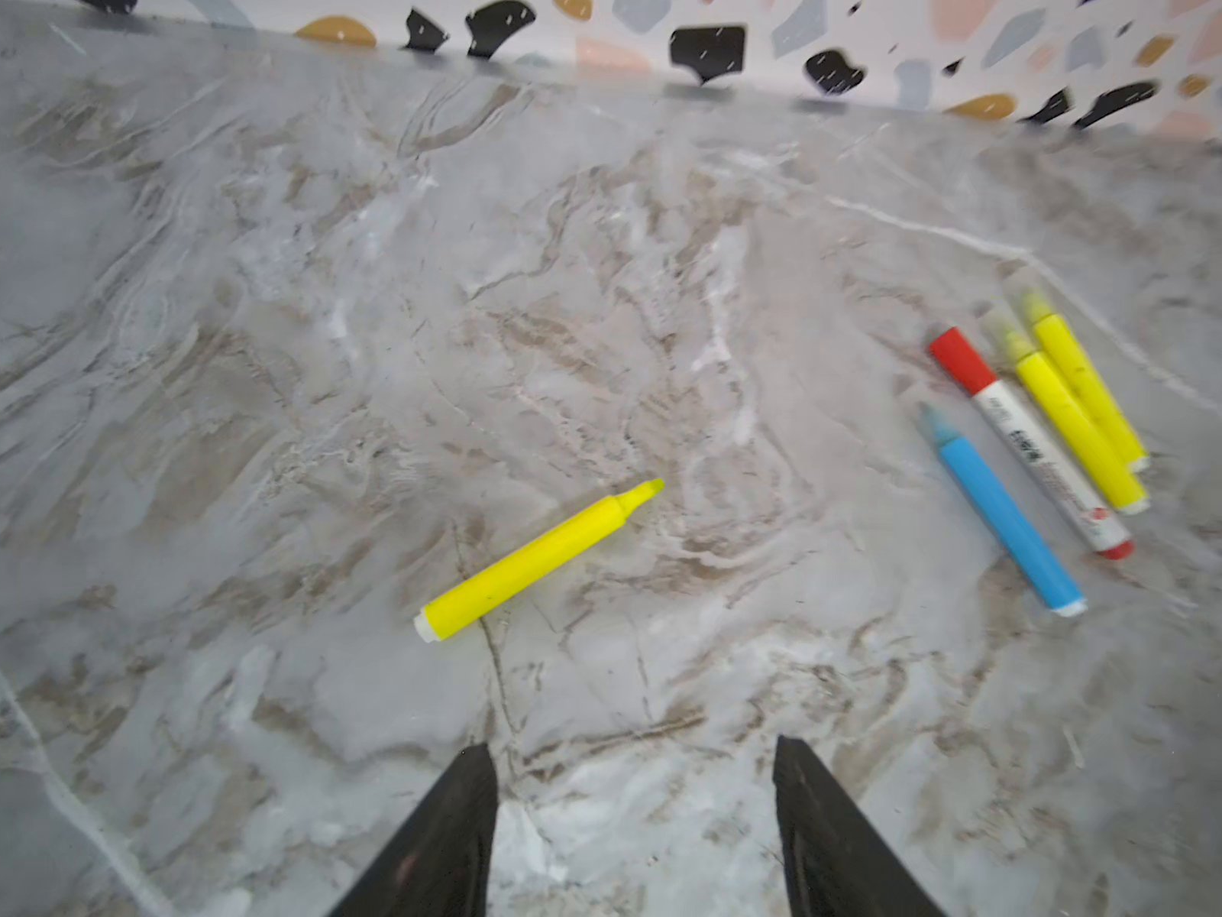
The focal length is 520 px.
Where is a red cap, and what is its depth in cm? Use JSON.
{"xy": [960, 360], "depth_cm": 29.9}
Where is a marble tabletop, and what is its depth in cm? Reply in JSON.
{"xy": [233, 318], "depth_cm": 25.9}
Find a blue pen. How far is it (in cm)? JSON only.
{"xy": [1002, 513], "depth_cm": 26.9}
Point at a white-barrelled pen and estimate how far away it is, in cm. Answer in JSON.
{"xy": [1042, 457], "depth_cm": 28.1}
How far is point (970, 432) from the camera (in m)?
0.298
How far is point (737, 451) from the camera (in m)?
0.272
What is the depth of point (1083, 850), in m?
0.229
